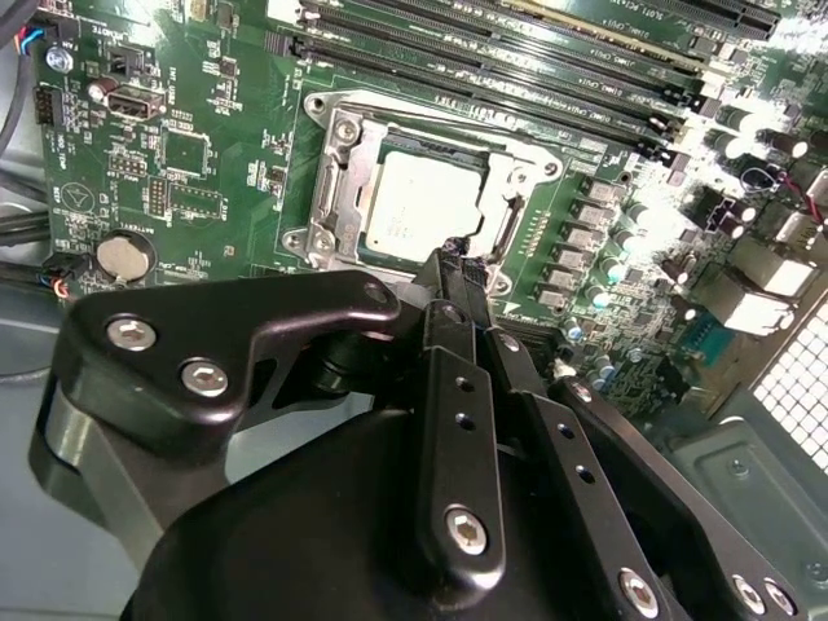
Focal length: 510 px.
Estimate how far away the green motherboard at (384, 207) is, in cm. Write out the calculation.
True size ≈ 30.6 cm
Opposite edges: (51, 207), (804, 207)
Size in the image = 804 - 51 = 753 px
Distance from the camera = focal length · true size / size in the image = 510 · 30.6 / 753 = 20.7 cm
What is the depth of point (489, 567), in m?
0.061
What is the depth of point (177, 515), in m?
0.063
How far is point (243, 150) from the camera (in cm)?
19.5
